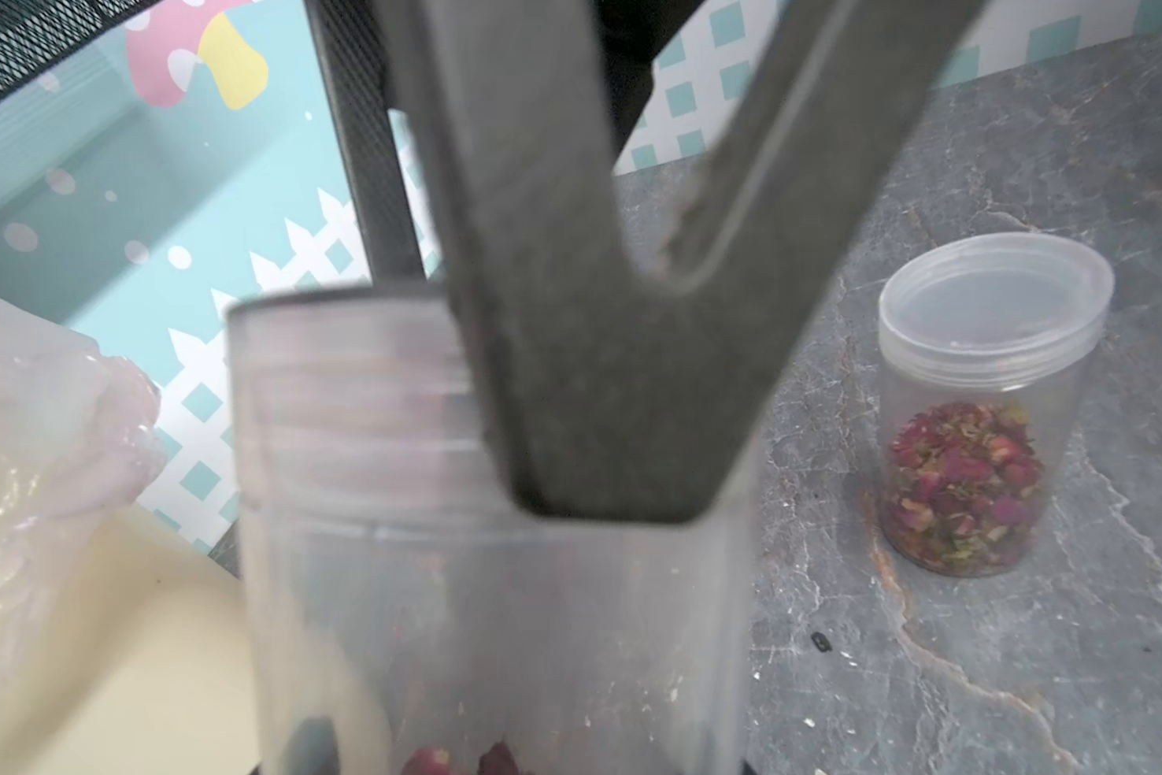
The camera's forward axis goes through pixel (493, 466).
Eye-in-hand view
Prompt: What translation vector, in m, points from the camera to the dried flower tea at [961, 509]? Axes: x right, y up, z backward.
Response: 0.173, -0.018, -0.200

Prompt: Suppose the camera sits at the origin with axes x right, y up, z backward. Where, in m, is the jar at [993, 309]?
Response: 0.149, 0.042, -0.161

